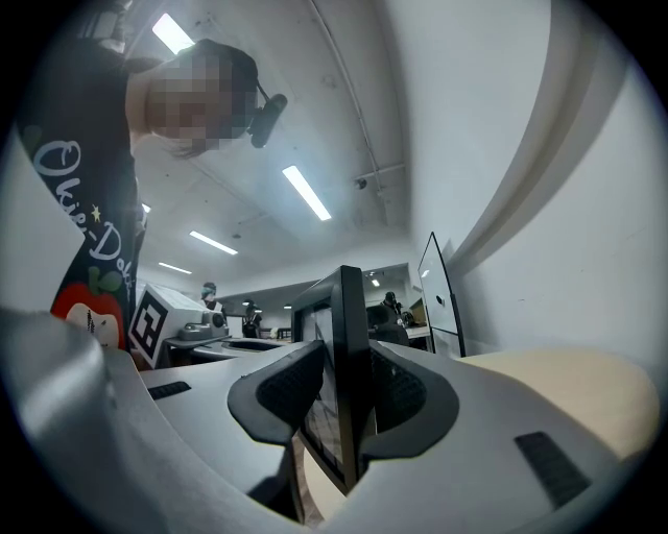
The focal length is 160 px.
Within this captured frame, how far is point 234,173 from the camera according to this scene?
218.8cm

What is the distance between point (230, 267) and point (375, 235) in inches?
199.82

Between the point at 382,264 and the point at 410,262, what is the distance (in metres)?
0.598

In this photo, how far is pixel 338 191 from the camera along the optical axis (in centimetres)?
270.4

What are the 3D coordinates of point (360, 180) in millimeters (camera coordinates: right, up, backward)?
(321, 1233, -2100)

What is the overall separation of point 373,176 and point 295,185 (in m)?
1.281

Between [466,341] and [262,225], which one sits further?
[262,225]

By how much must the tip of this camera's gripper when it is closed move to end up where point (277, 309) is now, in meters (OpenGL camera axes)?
(-1.991, -1.352, -4.759)

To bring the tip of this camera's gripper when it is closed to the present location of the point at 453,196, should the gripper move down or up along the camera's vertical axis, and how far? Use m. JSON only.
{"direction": "up", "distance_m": 0.566}

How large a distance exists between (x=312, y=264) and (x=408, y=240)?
2.356 metres

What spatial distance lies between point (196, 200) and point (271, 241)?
6.944ft

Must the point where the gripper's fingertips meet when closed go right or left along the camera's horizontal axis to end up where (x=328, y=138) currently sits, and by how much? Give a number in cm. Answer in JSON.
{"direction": "left", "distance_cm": 13.0}

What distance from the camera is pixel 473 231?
2.707ft

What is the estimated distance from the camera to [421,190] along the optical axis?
1.665 m

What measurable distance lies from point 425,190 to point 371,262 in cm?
207.4

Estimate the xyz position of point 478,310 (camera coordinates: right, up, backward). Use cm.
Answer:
(124.4, -39.1, -110.0)

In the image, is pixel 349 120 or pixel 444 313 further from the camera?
pixel 349 120

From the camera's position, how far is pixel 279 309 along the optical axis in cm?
483.0

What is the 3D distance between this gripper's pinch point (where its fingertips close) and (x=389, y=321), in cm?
99.2

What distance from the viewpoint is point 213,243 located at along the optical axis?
116.13 inches

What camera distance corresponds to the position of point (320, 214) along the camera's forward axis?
2634 millimetres

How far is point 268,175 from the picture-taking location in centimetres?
233.5

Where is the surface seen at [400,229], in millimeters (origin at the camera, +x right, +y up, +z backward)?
(1398, 822, -3378)

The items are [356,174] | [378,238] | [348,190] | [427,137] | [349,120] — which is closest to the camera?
[427,137]

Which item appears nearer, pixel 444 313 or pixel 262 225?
pixel 444 313

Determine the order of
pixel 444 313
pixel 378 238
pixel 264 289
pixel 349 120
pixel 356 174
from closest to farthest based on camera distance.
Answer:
pixel 444 313 < pixel 349 120 < pixel 356 174 < pixel 378 238 < pixel 264 289

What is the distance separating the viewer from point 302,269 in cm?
404.0
